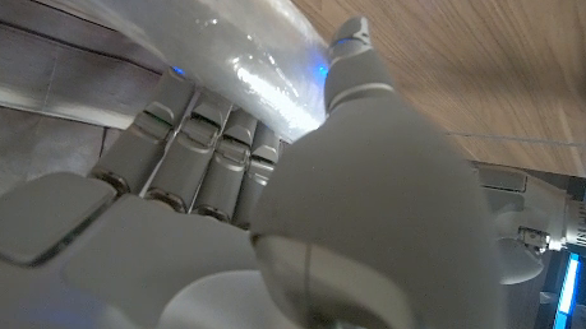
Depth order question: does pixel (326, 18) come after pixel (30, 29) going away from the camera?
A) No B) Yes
A) No
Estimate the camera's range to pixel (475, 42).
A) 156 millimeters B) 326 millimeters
B) 326 millimeters
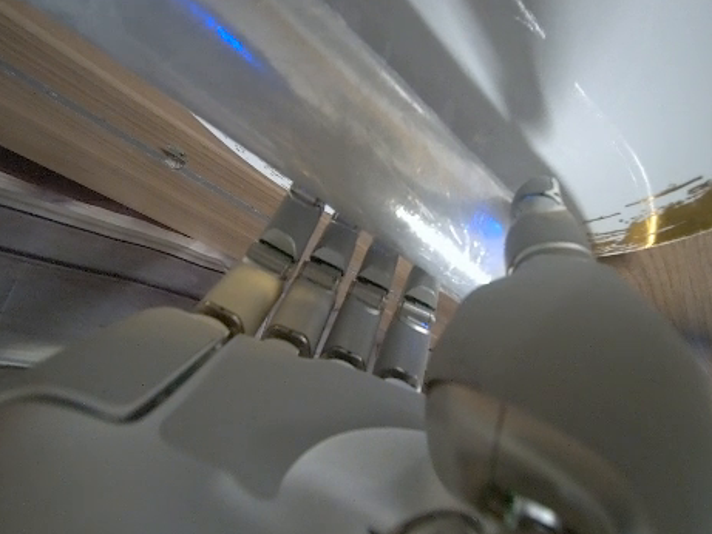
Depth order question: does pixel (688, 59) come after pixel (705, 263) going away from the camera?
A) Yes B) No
B) No
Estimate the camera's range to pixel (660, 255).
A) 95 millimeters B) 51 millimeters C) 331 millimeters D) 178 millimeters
D) 178 millimeters
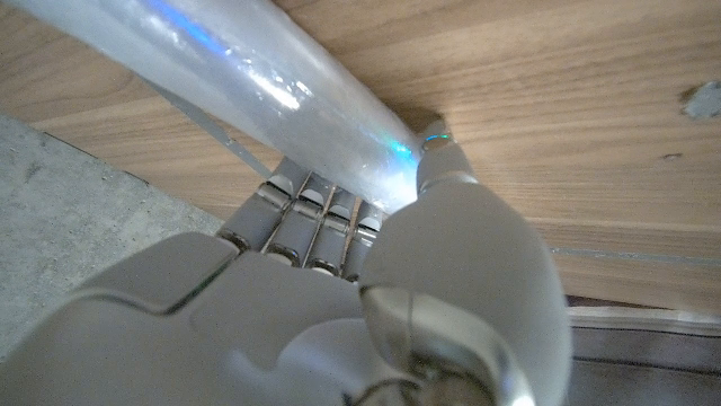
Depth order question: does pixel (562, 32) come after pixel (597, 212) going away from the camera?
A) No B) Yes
A) No
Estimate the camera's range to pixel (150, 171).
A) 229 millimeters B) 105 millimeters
A) 229 millimeters
